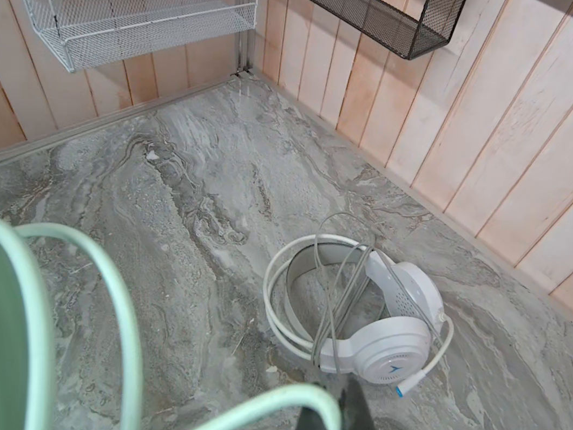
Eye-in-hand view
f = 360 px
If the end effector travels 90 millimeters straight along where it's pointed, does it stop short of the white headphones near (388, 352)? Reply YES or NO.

YES

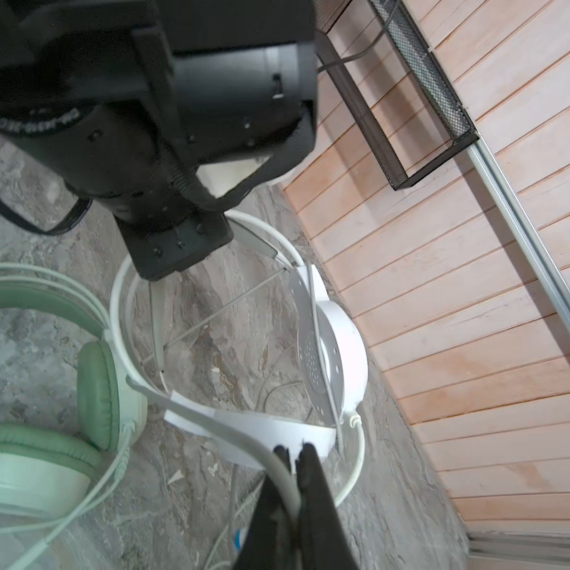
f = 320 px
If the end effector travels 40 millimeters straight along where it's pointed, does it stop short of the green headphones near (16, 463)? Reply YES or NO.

YES

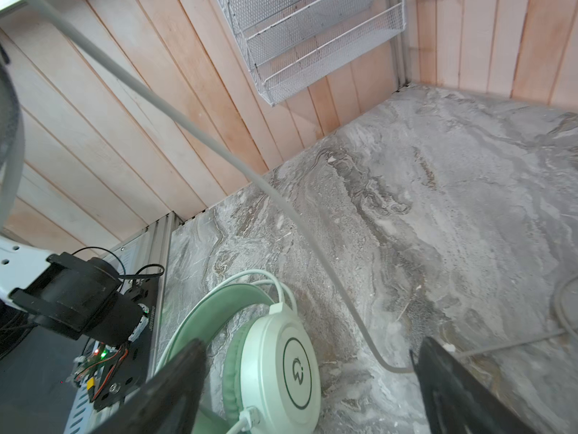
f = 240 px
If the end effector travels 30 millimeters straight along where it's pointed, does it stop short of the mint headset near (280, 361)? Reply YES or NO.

YES

